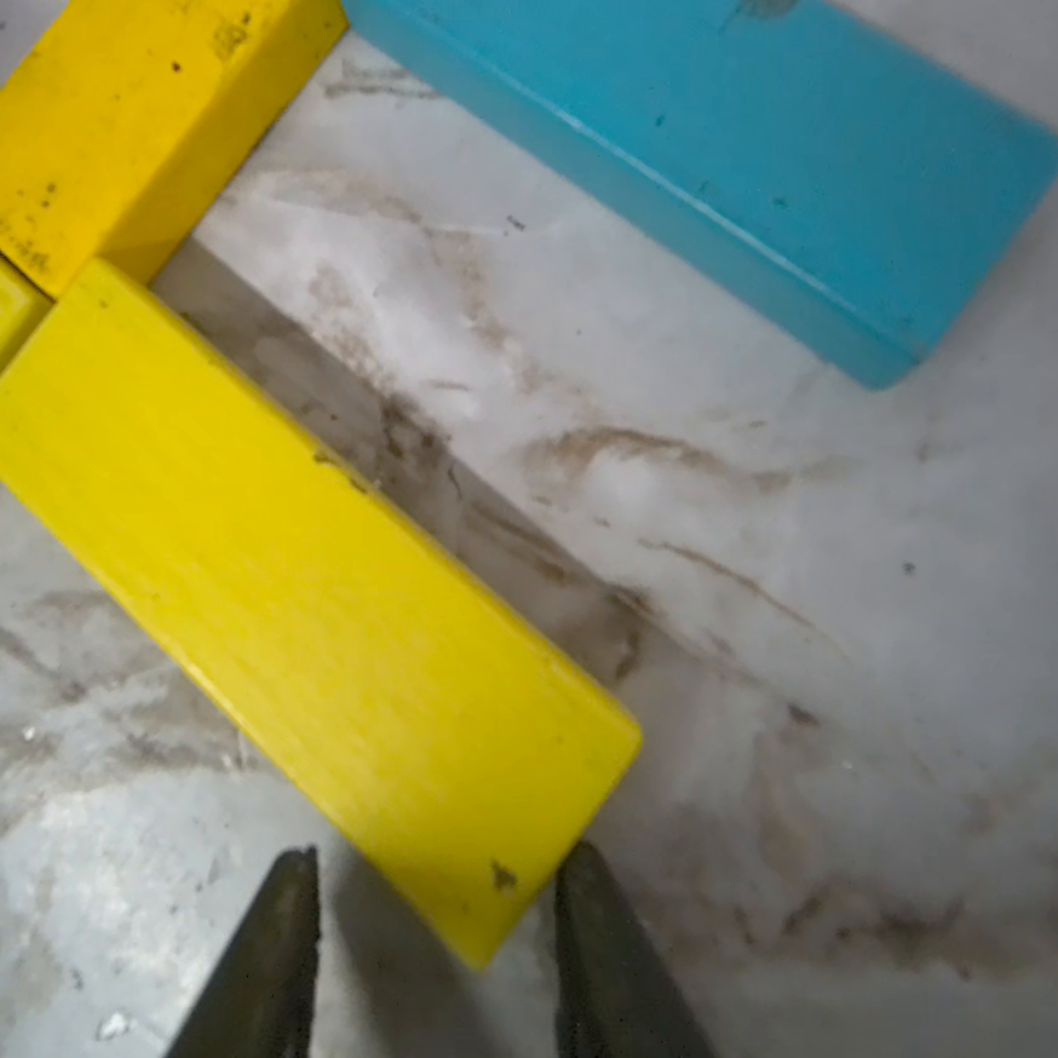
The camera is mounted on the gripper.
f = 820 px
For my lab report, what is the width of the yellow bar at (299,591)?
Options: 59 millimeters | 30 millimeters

30 millimeters

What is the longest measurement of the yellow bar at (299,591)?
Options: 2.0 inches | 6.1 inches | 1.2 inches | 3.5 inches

3.5 inches

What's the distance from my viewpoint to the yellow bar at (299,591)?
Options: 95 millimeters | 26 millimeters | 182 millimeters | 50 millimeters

95 millimeters

